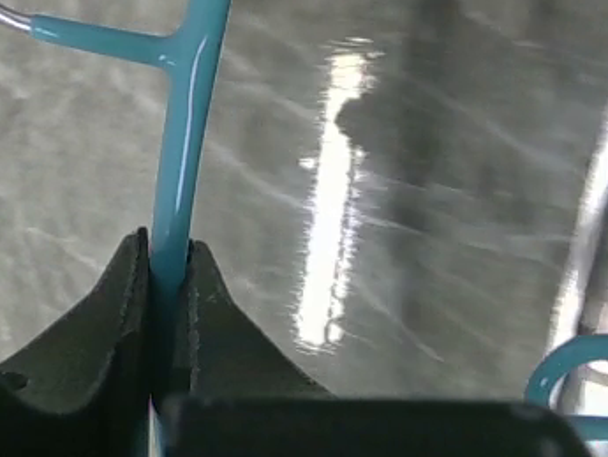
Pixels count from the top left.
What's the range from the camera to the spot at pixel [423, 373] (mm)? Answer in JSON.
Answer: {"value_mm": 239}
What's the range from the camera to the spot at pixel [335, 156] (mm)? Answer in JSON.
Answer: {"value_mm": 224}
What's the range from the camera to the spot at pixel [513, 256] (mm)? Answer in JSON.
Answer: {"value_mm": 219}
